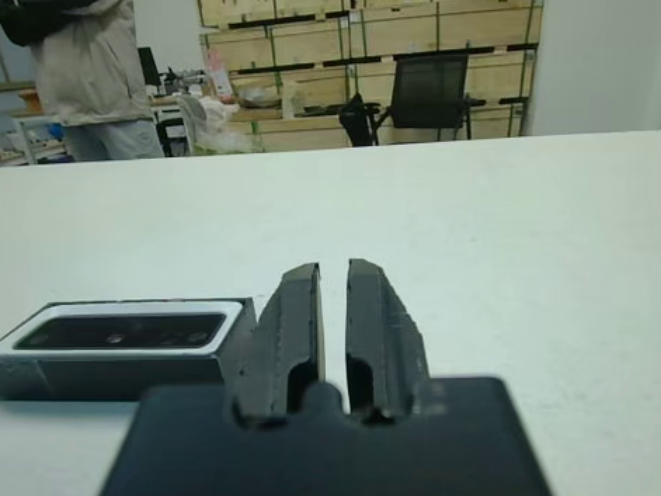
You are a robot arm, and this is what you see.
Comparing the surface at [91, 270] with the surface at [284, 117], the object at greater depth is the surface at [284, 117].
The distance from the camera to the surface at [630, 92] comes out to 230 centimetres.
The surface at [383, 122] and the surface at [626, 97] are 131 centimetres apart.
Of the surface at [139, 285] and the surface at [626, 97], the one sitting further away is the surface at [626, 97].
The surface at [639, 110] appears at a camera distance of 230 centimetres.
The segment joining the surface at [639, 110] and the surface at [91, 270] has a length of 283 centimetres.
